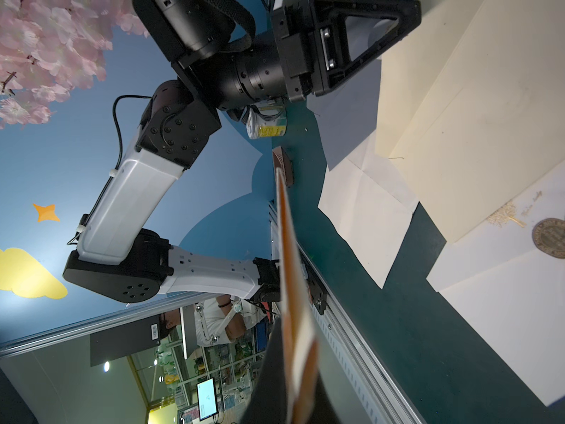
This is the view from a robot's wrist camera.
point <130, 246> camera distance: 32.3 cm
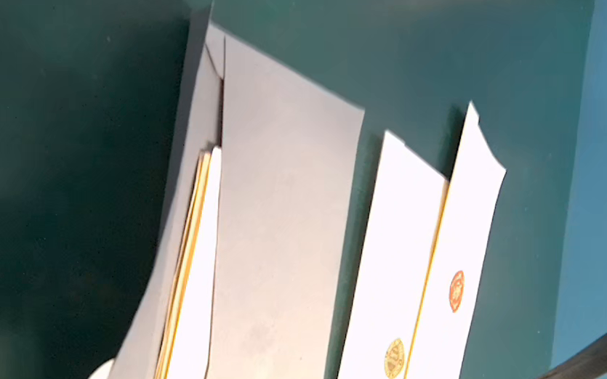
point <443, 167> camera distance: 33.0 cm
